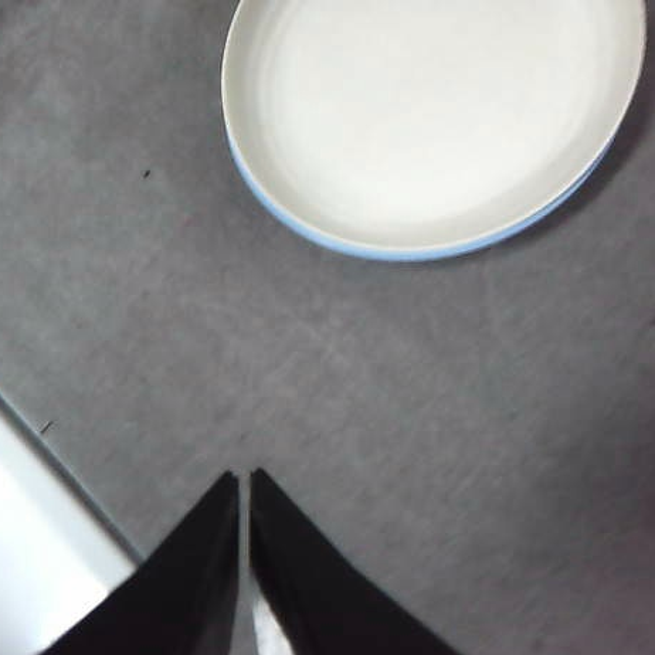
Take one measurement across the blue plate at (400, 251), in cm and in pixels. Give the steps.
True size: about 18.6 cm
Opposite edges: (226, 131), (617, 131)
Size in pixels = 617 - 226 = 391 px
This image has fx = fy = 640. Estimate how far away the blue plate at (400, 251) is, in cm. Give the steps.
Depth = focal length * true size / size in pixels = 640 * 18.6 / 391 = 30.4 cm
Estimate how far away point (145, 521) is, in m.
0.333
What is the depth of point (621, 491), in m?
0.283
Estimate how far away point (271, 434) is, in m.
0.328
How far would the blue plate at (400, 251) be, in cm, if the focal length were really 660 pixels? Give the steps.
Depth = focal length * true size / size in pixels = 660 * 18.6 / 391 = 31.4 cm
